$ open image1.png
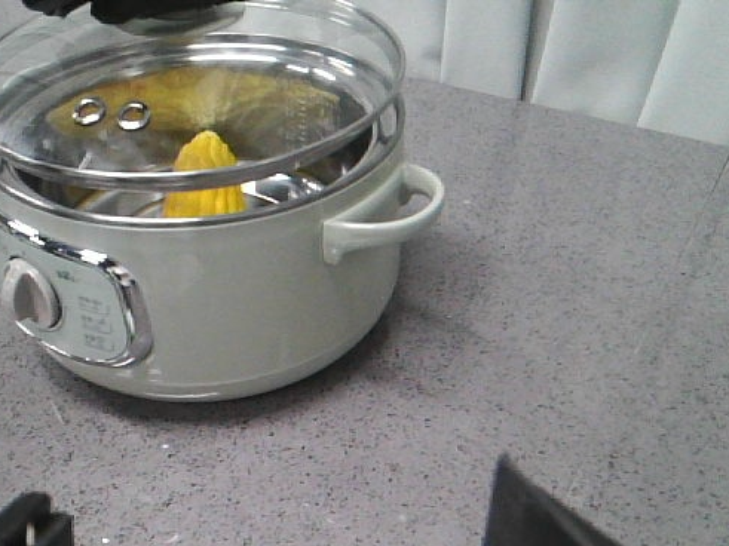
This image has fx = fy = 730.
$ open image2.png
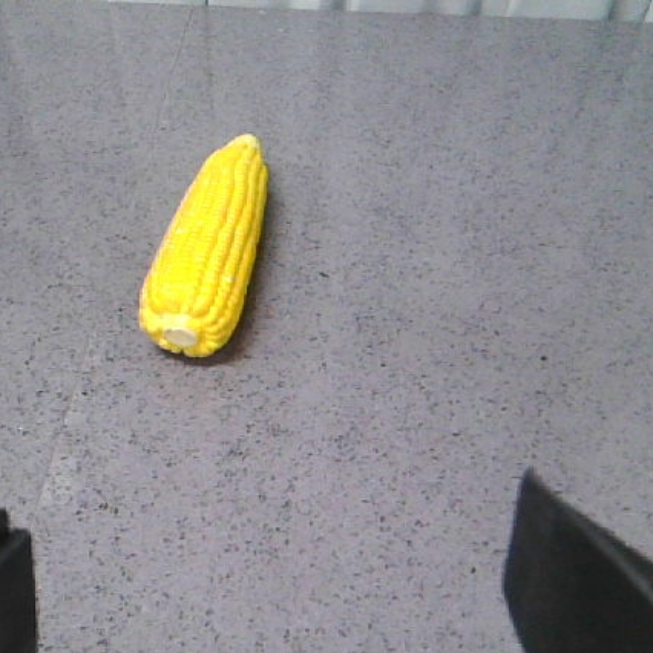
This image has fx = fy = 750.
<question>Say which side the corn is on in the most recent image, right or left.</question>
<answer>Left</answer>
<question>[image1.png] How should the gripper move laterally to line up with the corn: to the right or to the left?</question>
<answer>Left</answer>
